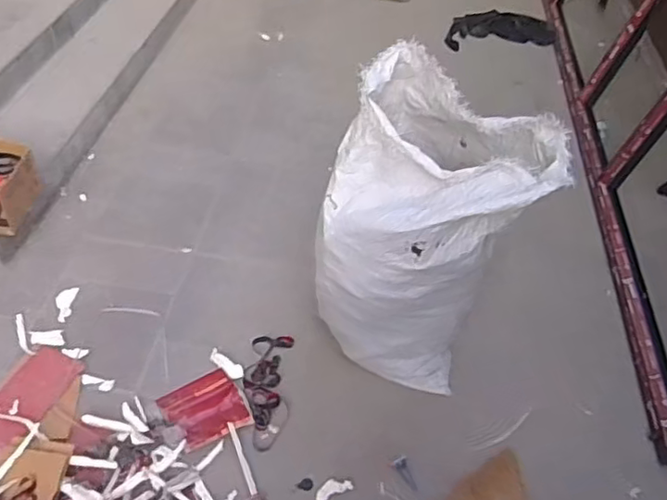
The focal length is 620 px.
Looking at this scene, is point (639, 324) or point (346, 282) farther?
point (639, 324)

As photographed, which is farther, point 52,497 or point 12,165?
point 12,165

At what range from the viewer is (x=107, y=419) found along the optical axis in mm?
1682

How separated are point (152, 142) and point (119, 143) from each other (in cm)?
12.7

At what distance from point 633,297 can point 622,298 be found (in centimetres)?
3.4

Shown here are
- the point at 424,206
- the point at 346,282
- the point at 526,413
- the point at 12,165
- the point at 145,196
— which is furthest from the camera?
the point at 145,196

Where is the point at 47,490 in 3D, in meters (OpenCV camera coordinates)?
(-0.691, 0.581, 1.502)

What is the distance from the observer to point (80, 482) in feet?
5.077

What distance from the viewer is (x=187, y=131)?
2655 millimetres

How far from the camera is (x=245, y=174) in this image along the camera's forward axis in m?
2.452

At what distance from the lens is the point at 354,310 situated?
68.41 inches

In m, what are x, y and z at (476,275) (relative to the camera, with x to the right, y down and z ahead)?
(0.392, 0.070, 1.703)

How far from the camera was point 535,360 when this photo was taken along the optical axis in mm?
1939

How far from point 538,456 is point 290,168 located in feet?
4.395

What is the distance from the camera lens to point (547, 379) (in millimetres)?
1913

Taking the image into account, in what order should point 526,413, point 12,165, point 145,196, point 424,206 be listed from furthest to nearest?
1. point 145,196
2. point 12,165
3. point 526,413
4. point 424,206

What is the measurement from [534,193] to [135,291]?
1315 mm

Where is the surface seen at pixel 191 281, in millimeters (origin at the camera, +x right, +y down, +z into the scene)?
(-473, 103, 2068)

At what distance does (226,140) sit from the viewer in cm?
265.4

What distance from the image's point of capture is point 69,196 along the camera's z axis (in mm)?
2308

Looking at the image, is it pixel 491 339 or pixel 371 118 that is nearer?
pixel 371 118

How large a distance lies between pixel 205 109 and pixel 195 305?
1.097m

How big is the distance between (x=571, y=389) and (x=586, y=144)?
48.21 inches
